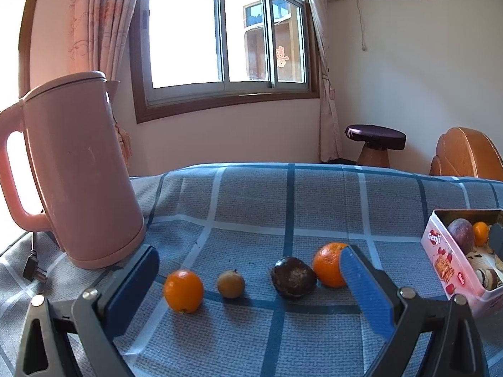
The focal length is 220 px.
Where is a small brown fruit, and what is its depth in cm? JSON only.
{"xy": [231, 284], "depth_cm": 18.1}
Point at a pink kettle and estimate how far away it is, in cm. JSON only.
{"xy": [76, 176], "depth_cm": 18.5}
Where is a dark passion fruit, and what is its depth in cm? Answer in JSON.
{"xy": [292, 277], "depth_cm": 17.7}
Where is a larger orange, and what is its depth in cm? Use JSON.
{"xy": [328, 264], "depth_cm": 18.1}
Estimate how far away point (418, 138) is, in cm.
177.5
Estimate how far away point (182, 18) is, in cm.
96.2
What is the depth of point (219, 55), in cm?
121.5
